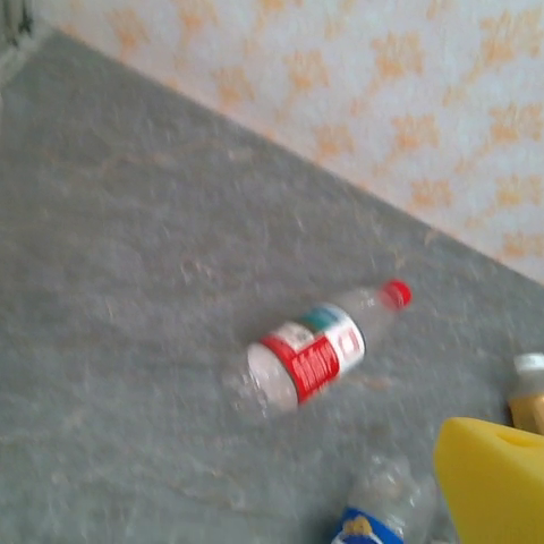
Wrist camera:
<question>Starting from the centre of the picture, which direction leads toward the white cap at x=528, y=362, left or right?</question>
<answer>Right</answer>
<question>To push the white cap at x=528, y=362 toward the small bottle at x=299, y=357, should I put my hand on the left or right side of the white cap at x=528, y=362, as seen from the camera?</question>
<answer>Right</answer>
